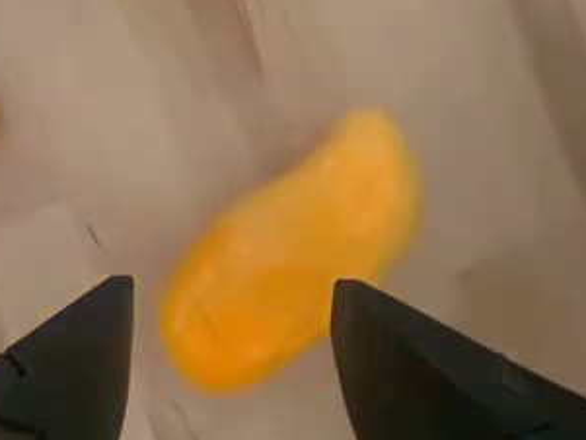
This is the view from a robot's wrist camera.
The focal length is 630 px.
1. Give the depth of the yellow fruit seen at (293, 250) relative to the camera.
[A] 0.140 metres
[B] 0.222 metres
B
2. Distance from the surface at (540, 265) to the yellow fruit seen at (293, 250)?
[A] 0.065 metres
[B] 0.123 metres
B
3. How far does the camera sit from the surface at (540, 265)?
[A] 0.111 metres
[B] 0.289 metres
[C] 0.179 metres
[D] 0.466 metres
B
4. Figure out the depth difference between the surface at (583, 351) and the closer surface at (209, 398)
[A] 0.057 metres
[B] 0.038 metres
[C] 0.017 metres
[D] 0.026 metres
B
